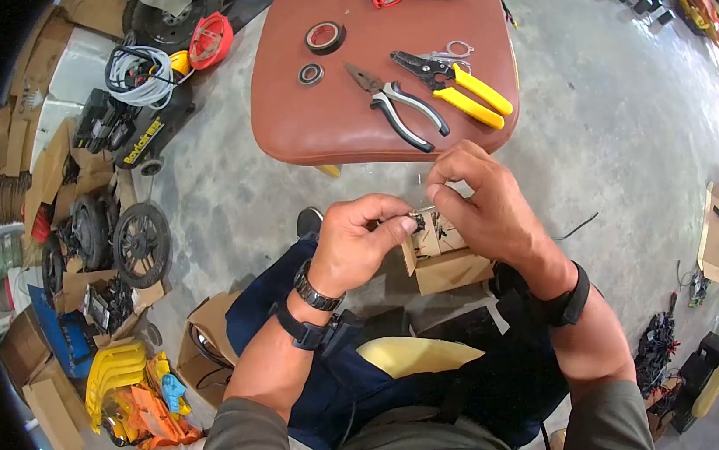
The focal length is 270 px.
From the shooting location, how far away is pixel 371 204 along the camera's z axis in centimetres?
25.7

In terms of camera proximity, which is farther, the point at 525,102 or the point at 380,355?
the point at 525,102

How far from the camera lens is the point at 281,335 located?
28.3 centimetres

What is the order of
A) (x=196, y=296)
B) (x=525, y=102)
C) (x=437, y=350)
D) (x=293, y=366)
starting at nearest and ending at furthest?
(x=293, y=366), (x=437, y=350), (x=525, y=102), (x=196, y=296)

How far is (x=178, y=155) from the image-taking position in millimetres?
962

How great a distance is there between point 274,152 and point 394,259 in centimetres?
57.2

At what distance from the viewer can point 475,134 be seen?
0.290 metres

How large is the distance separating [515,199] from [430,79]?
0.185 m

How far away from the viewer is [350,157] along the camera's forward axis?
33.8cm

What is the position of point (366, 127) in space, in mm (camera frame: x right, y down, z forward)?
(7, -121, 318)

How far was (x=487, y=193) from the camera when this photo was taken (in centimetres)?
20.6

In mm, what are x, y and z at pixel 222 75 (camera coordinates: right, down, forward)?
(-587, -620, 887)

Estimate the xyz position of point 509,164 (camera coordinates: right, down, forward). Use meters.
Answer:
(0.428, -0.181, 0.677)

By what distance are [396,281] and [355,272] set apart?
0.592 metres

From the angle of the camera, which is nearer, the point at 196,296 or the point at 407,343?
the point at 407,343

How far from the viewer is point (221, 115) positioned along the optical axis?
35.46 inches

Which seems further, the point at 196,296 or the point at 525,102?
the point at 196,296

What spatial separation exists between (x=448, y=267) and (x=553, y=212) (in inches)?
15.67

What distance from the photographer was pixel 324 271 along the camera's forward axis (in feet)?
0.872

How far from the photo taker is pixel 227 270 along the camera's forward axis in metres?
0.947

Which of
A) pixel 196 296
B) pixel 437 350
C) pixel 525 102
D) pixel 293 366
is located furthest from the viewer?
pixel 196 296

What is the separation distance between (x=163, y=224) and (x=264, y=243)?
1.854 ft

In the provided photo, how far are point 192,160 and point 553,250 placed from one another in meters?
1.183
